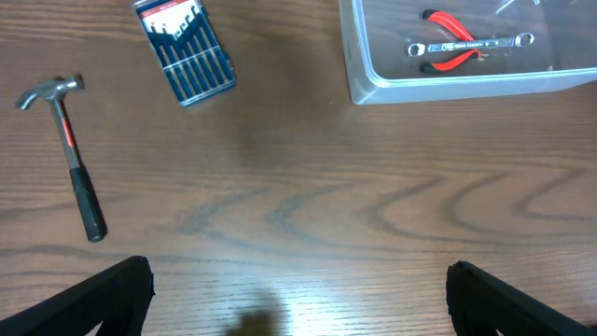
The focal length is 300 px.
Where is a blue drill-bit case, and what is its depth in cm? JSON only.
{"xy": [196, 63], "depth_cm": 34.5}
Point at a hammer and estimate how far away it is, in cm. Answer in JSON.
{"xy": [52, 89], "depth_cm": 32.8}
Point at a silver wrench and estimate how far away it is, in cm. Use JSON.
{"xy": [417, 49], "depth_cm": 38.3}
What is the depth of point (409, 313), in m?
0.351
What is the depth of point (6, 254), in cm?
31.3
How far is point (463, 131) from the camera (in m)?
0.383
